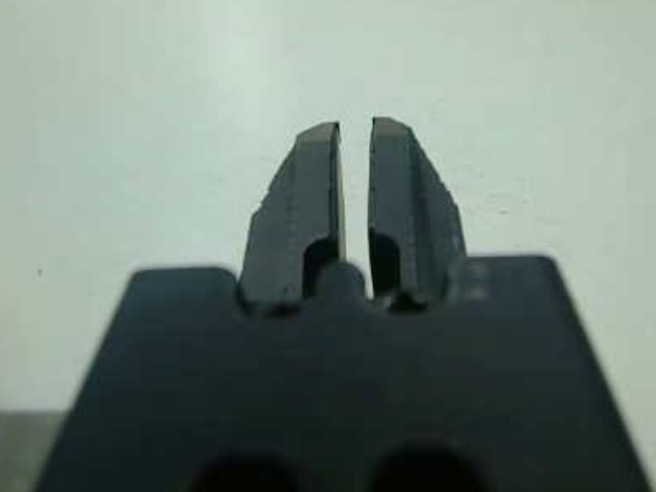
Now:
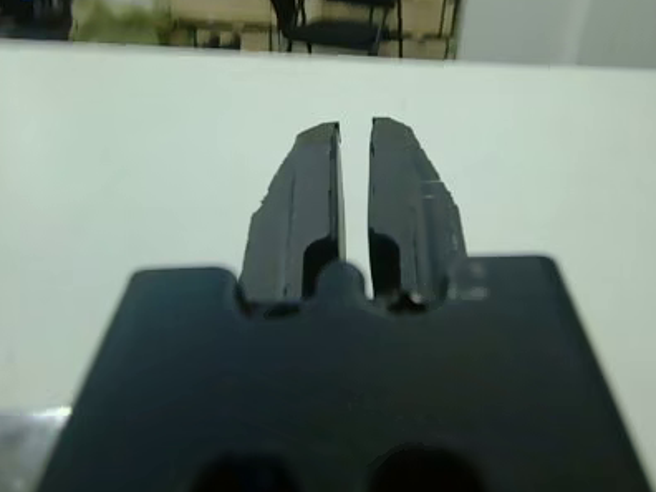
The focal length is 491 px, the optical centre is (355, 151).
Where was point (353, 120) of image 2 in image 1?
[479, 52]
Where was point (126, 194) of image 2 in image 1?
[210, 116]
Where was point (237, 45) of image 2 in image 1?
out of view
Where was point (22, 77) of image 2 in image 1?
[182, 8]
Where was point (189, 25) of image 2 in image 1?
out of view
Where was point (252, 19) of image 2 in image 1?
out of view
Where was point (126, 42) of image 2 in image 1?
out of view
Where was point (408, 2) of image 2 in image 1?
out of view
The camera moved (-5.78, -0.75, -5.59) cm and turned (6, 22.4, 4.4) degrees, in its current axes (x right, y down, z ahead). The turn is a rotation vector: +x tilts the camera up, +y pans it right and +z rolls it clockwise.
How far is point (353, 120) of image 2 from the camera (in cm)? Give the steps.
In image 1: (479, 52)
Lens distortion: small
Corrected for the turn = (479, 52) rotated by (-6, -22.4, -4.4) degrees = (278, 105)
Disparity in x = 278 - 353 = -75 px
Pixels from centre = 278 - 355 = -77 px
Depth = (focal length * move right - pixels from centre * move ahead) / disparity = (491 * (-5.78) - (-77) * (-5.59)) / (-75) = (-2837.98 - 430.43) / (-75) = -3268.41 / (-75) = 43.6 cm
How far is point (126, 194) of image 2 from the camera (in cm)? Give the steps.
In image 1: (210, 116)
Lens distortion: small
Corrected for the turn = (210, 116) rotated by (-6, -22.4, -4.4) degrees = (-41, 188)
Disparity in x = -41 - 126 = -167 px
Pixels from centre = -41 - 355 = -396 px
Depth = (focal length * move right - pixels from centre * move ahead) / disparity = (491 * (-5.78) - (-396) * (-5.59)) / (-167) = (-2837.98 - 2213.64) / (-167) = -5051.62 / (-167) = 30.2 cm
